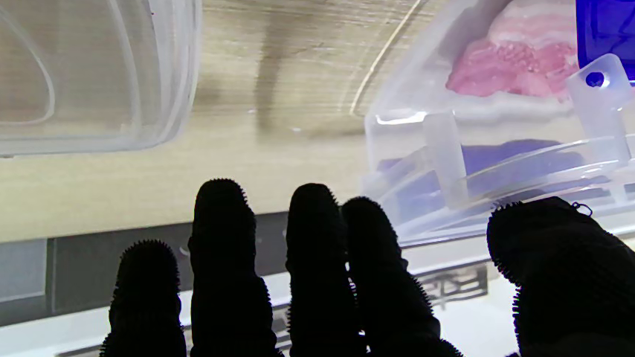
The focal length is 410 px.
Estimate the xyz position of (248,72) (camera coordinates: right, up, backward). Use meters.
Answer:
(-0.025, 0.040, -0.157)

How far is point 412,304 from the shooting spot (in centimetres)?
10.6

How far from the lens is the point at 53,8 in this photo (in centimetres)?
11.3

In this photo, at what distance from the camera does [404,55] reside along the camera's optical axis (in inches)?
6.24

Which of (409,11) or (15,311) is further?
(15,311)

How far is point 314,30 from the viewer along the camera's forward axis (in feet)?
0.442

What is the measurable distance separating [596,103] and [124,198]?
30.2cm

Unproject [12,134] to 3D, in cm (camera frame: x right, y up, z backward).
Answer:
(-12.5, 1.8, -18.1)

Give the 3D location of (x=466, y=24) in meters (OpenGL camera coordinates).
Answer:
(0.053, 0.055, -0.138)

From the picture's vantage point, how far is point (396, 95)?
192 mm

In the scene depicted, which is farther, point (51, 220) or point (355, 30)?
point (51, 220)

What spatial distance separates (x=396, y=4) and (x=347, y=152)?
15.8cm

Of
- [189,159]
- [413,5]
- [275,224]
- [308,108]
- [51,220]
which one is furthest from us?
[275,224]

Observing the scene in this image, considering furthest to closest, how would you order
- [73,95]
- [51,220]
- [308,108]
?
[51,220]
[308,108]
[73,95]

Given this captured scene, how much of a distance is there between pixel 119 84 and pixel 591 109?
151 mm

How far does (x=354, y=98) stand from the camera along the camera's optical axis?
19.3 centimetres

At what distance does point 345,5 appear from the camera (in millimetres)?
124

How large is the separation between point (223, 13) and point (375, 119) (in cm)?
11.2

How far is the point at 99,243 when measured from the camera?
41.8 centimetres

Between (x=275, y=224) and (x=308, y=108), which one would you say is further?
(x=275, y=224)

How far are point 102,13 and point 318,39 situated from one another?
0.207 ft

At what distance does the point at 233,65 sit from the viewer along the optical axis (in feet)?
0.491

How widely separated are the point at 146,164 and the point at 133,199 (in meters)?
0.085
